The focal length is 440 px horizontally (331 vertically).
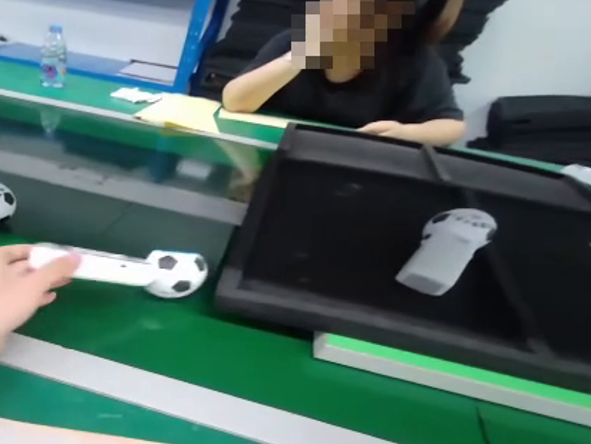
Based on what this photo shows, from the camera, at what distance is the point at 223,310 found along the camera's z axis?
1.337ft

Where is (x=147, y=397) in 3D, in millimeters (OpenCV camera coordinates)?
(-98, 168, 296)

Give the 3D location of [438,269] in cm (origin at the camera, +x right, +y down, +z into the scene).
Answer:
(13.2, 6.8, 53.0)

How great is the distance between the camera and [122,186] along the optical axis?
68.0cm

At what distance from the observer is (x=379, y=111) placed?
1368 millimetres

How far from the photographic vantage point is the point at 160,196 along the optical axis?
27.55 inches

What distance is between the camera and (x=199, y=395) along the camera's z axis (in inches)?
12.46

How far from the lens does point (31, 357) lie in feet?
0.93

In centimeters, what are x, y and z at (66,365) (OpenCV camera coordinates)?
(-16.2, 13.8, 29.0)

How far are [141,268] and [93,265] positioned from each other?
0.179 ft

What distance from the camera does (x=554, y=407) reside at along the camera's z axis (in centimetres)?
44.6

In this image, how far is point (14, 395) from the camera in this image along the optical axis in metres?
0.25

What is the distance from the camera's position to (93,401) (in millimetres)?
273
